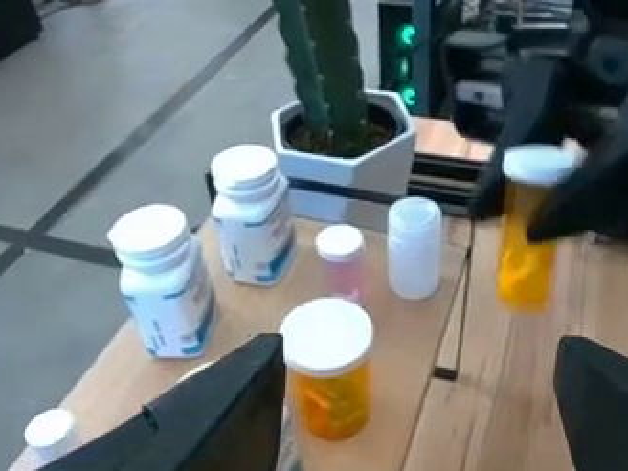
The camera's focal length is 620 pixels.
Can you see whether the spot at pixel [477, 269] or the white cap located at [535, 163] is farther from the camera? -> the spot at pixel [477, 269]
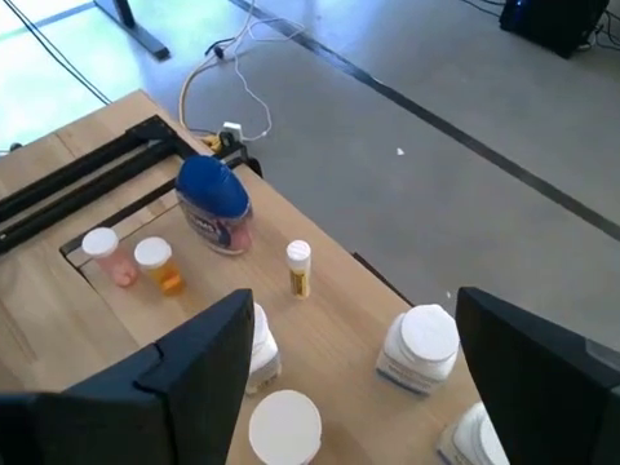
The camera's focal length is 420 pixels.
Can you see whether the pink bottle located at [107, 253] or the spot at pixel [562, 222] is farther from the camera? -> the spot at pixel [562, 222]
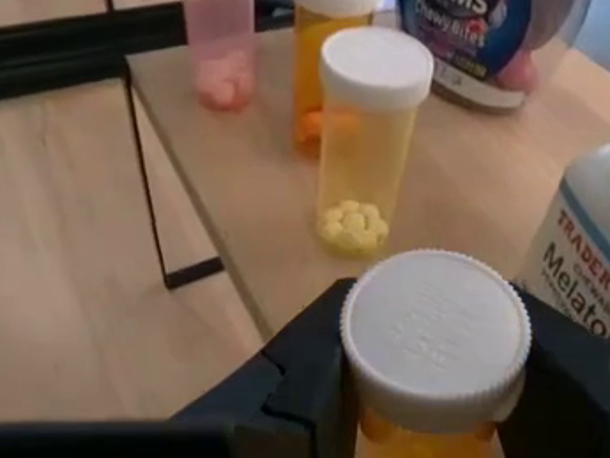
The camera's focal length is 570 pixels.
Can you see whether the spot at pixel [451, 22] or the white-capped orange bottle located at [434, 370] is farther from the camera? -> the spot at pixel [451, 22]
